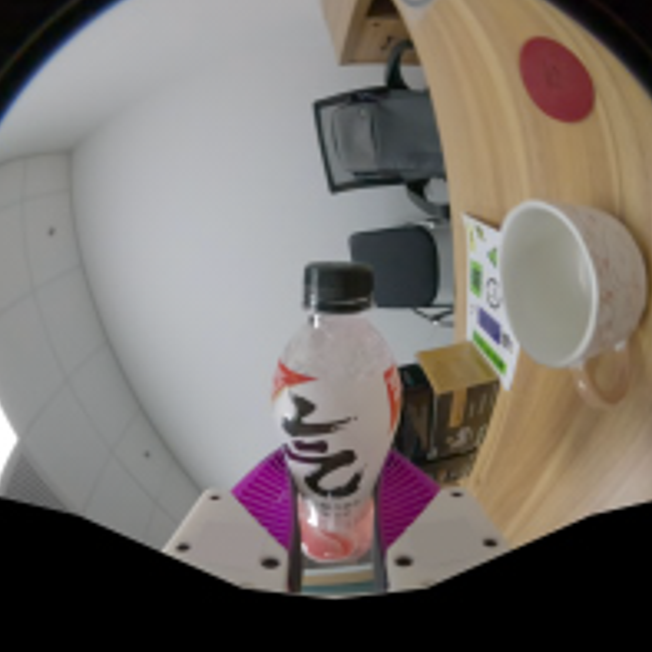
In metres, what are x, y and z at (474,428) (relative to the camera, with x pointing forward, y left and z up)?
(0.365, -0.218, -0.149)

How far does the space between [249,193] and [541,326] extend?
4.803ft

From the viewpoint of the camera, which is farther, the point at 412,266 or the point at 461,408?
the point at 412,266

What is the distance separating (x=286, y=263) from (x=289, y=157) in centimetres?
56.3

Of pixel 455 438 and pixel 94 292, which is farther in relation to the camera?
pixel 94 292

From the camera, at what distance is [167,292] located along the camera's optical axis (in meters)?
1.531

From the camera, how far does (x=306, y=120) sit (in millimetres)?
1179

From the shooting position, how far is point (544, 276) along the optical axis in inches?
5.99

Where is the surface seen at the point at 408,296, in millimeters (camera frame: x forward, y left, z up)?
(1293, -379, 139)

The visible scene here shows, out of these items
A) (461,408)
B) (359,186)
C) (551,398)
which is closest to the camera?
(551,398)

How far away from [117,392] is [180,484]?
39.49 inches

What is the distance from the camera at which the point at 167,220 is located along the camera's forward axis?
1.359 m

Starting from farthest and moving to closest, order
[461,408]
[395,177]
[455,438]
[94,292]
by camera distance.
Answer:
[94,292]
[395,177]
[455,438]
[461,408]

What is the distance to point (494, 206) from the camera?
0.878ft

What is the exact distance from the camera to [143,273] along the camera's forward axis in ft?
4.832

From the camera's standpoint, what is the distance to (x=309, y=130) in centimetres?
120.5

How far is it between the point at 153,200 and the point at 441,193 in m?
1.566

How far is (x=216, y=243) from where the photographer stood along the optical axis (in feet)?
4.701

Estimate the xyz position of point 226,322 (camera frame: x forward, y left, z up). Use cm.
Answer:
(162.2, 57.9, 2.3)

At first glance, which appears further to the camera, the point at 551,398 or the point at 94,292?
the point at 94,292

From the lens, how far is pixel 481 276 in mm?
339

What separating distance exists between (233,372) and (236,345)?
197 millimetres

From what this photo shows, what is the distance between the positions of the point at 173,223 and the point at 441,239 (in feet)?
4.762
